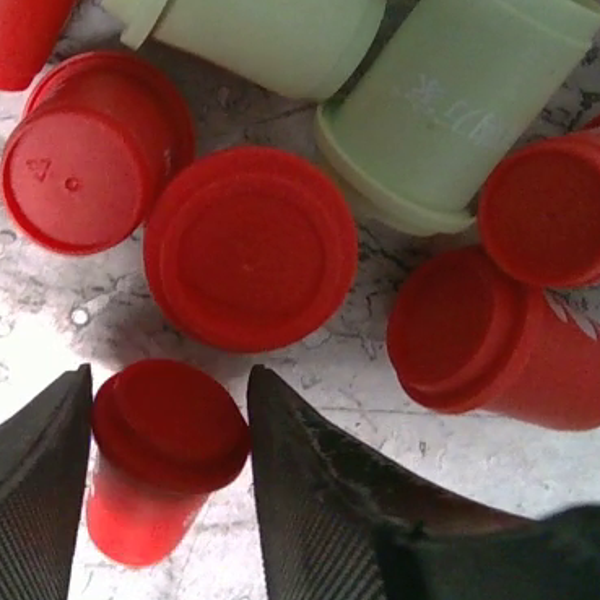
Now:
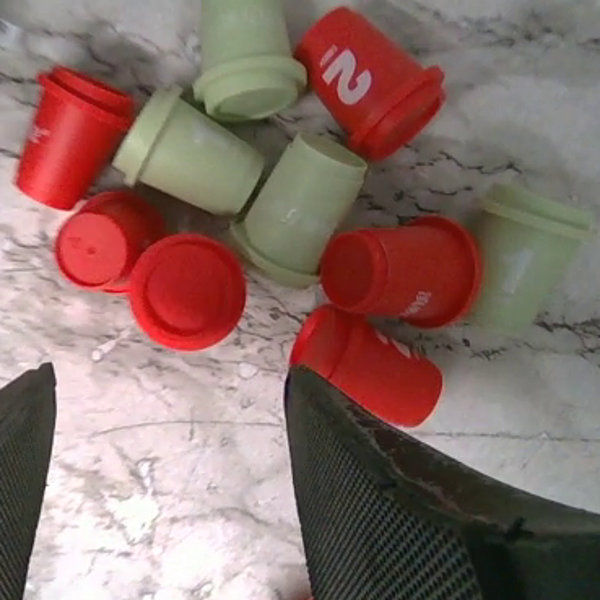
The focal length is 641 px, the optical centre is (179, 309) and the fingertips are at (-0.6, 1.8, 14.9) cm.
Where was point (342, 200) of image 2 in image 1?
[553, 80]
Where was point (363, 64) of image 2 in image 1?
out of view
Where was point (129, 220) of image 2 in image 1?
[135, 116]
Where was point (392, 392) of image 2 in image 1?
[580, 393]
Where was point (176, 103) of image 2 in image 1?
out of view
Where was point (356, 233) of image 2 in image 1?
[575, 146]
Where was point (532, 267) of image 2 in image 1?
out of view
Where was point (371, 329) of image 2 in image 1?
[544, 298]
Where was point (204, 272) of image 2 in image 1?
[285, 225]
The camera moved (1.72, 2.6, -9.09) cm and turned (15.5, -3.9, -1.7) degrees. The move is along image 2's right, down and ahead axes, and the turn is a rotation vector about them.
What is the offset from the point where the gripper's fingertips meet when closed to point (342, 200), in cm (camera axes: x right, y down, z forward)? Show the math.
In image 1: (553, 80)
Lens distortion: small
Without the rotation = (553, 80) rotated by (-15.5, 3.9, 1.7) degrees = (595, 268)
Shift in x = 595 - 342 = 253 px
Pixels from centre = 595 - 179 = 416 px
Depth = (focal length * move right - pixels from centre * move ahead) / shift = (641 * 1.72 - 416 * (-9.09)) / 253 = (1102.52 - (-3781.44)) / 253 = 4883.96 / 253 = 19.3 cm
Right of the camera = (x - centre x) * depth / focal length = (342 - 179) * 19.3 / 641 = 4.9 cm
Down from the camera = (y - centre y) * depth / focal length = (200 - 309) * 19.3 / 641 = -3.3 cm
From the fingertips = (right, down, depth) - fingertips = (4.9, -3.3, 19.3) - (-0.6, 1.8, 14.9) = (5.5, -5.1, 4.4) cm
If I closed now, would that point be between the fingertips? no
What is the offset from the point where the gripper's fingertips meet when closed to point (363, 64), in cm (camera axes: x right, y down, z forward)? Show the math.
In image 1: out of view, so can't triangulate
Depth ≈ 19.3 cm
Right of the camera = (x - centre x) * depth / focal length = (363 - 179) * 19.3 / 641 = 5.5 cm
Down from the camera = (y - centre y) * depth / focal length = (64 - 309) * 19.3 / 641 = -7.4 cm
From the fingertips = (right, down, depth) - fingertips = (5.5, -7.4, 19.3) - (-0.6, 1.8, 14.9) = (6.1, -9.2, 4.4) cm
If I closed now, would that point be between the fingertips? no
